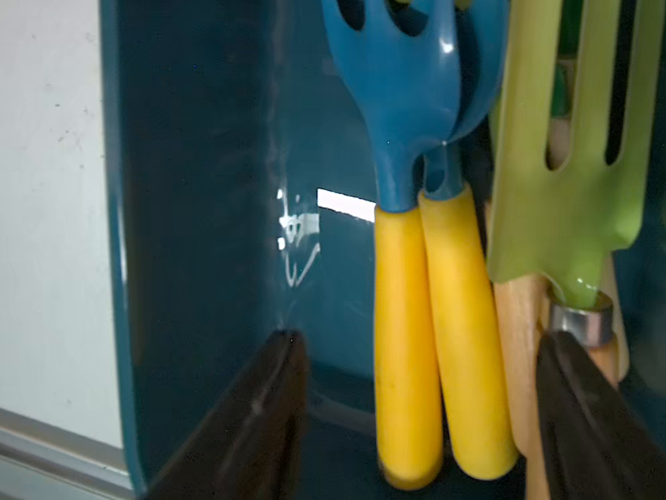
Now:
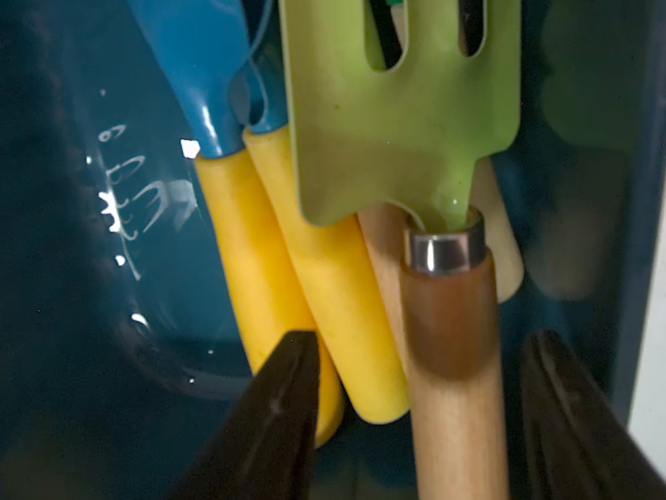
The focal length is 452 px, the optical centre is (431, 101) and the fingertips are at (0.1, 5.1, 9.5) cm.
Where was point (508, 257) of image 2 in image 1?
[622, 344]
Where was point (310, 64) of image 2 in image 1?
[508, 156]
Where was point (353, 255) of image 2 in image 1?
[486, 315]
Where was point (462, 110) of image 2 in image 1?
[598, 208]
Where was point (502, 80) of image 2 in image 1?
[629, 188]
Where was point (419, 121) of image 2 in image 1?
[568, 212]
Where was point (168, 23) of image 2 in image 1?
[387, 110]
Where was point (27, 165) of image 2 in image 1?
[242, 192]
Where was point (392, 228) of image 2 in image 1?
[530, 298]
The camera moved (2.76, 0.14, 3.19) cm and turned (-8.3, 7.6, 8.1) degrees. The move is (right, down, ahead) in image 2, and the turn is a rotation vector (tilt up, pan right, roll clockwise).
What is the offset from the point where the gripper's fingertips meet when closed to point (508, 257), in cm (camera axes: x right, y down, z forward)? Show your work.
In image 1: (622, 344)
Lens distortion: small
Corrected for the turn = (622, 344) rotated by (8.3, -7.6, -8.1) degrees = (570, 235)
Disparity in x = 570 − 508 = 62 px
Pixels from centre = 570 − 431 = 139 px
Depth = (focal length × move right − pixels from centre × move ahead) / disparity = (452 × 2.76 − 139 × 3.19) / 62 = (1247.52 − 443.41) / 62 = 804.11 / 62 = 13.0 cm
Right of the camera ≈ 2.2 cm
Down from the camera ≈ 4.2 cm
Offset = (right, down, depth) − fingertips = (2.2, 4.2, 13.0) − (0.1, 5.1, 9.5) = (2.1, -0.9, 3.5) cm
Between the fingers? no
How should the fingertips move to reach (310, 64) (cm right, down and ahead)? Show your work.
In image 1: (508, 156)
Lens distortion: small
Corrected for the turn = (508, 156) rotated by (8.3, -7.6, -8.1) degrees = (449, 83)
Disparity in x = 449 − 310 = 139 px
Pixels from centre = 449 − 431 = 18 px
Depth = (focal length × move right − pixels from centre × move ahead) / disparity = (452 × 2.76 − 18 × 3.19) / 139 = (1247.52 − 57.42) / 139 = 1190.1 / 139 = 8.6 cm
Right of the camera = (x − centre x) × depth / focal length = (310 − 431) × 8.6 / 452 = -2.3 cm
Down from the camera = (y − centre y) × depth / focal length = (64 − 101) × 8.6 / 452 = -0.7 cm
Offset = (right, down, depth) − fingertips = (-2.3, -0.7, 8.6) − (0.1, 5.1, 9.5) = (-2.4, -5.8, -0.9) cm
Between the fingers? no
